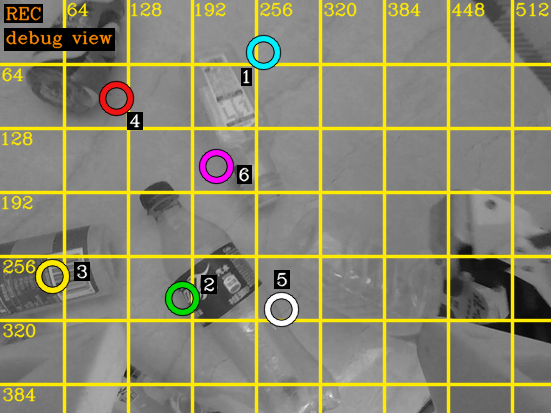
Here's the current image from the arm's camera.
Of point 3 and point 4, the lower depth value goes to point 3.
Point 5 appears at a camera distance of 13 inches.
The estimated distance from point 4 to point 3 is 8 inches.
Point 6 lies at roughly 14 inches from the camera.
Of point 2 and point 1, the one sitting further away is point 1.
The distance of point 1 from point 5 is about 12 inches.
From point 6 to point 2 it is 5 inches.
